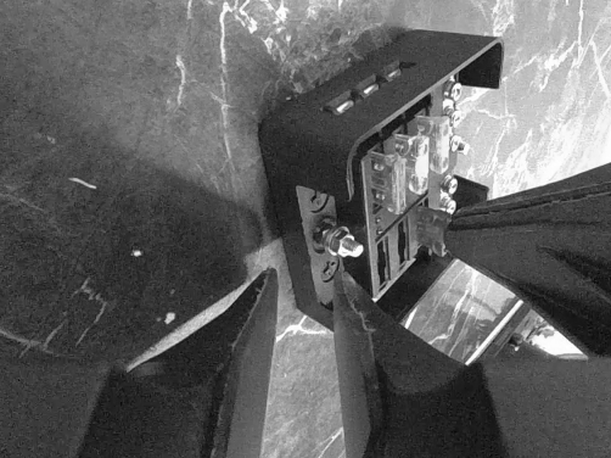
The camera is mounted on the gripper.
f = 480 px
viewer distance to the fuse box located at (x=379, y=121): 12.1 centimeters.
